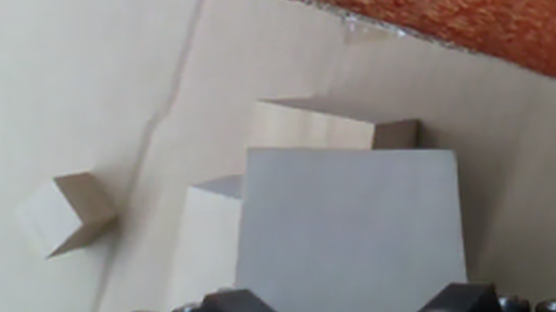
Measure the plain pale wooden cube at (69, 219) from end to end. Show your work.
Real size ≈ 4.0 cm
Opposite edges: (48, 181), (84, 246)
Size in pixels = √((84 - 48)² + (246 - 181)²) = 74 px
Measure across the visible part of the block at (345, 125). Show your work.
Real size ≈ 7.9 cm
Opposite edges: (251, 123), (417, 127)
Size in pixels = √((417 - 251)² + (127 - 123)²) = 166 px
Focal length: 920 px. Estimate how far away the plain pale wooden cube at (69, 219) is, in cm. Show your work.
Distance = focal length × real size / size in pixels = 920 × 4.0 / 74 = 49.7 cm
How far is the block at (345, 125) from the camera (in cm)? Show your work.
Distance = focal length × real size / size in pixels = 920 × 7.9 / 166 = 43.8 cm
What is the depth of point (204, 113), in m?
0.49
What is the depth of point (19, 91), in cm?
52.9
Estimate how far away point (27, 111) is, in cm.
52.6
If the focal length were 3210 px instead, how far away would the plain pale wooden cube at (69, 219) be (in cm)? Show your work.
Distance = focal length × real size / size in pixels = 3210 × 4.0 / 74 = 173.5 cm
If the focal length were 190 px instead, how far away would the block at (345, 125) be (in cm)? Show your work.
Distance = focal length × real size / size in pixels = 190 × 7.9 / 166 = 9.0 cm
